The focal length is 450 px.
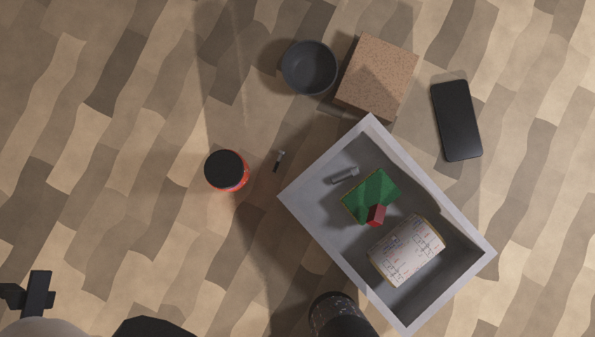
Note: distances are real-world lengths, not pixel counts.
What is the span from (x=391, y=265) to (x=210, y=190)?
0.324 m

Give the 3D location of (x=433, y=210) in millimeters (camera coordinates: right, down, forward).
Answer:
(236, 72, 779)

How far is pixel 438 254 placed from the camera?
0.779 metres

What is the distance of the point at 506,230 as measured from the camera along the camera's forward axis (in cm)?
78.9

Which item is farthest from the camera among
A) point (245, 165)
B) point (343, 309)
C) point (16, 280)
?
point (16, 280)

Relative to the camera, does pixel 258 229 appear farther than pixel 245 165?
Yes

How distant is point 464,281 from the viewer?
0.705 meters

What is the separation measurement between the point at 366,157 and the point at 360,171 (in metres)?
0.027

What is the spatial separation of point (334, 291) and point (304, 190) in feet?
0.586

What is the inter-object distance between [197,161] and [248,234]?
0.497 ft

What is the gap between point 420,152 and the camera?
792mm

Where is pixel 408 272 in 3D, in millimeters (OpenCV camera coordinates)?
(173, 162, 705)

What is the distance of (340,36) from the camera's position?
80.0 cm

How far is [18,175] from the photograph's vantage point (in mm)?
762

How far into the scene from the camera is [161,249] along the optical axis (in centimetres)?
76.4

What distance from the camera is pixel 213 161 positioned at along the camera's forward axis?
667 millimetres

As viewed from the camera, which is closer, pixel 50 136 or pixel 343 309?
pixel 343 309
